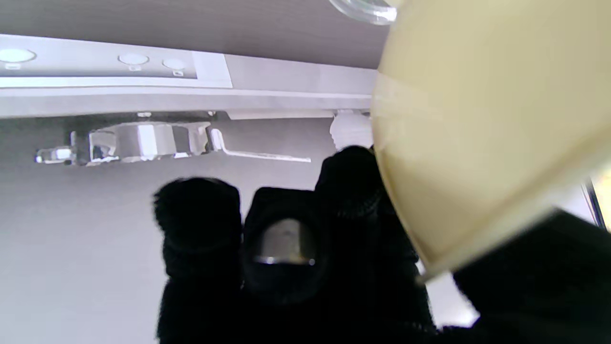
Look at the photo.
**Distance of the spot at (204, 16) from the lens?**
approx. 28.7 centimetres

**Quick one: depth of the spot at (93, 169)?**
approx. 24.3 centimetres

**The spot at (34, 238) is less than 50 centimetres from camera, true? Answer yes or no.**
yes

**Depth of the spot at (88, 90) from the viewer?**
approx. 26.6 centimetres

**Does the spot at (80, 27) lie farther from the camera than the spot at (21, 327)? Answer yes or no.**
yes

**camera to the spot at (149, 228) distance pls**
approx. 24.7 centimetres

